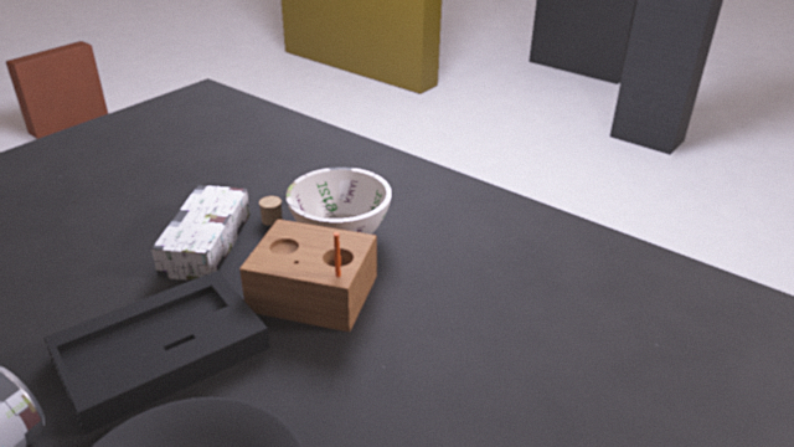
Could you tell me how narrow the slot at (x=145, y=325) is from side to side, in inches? 1.4 inches
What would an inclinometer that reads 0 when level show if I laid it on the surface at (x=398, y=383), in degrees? 0°
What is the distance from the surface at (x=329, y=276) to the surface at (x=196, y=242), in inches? 6.0 inches
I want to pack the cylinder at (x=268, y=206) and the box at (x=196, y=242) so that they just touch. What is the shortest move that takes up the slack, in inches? 0.6 inches
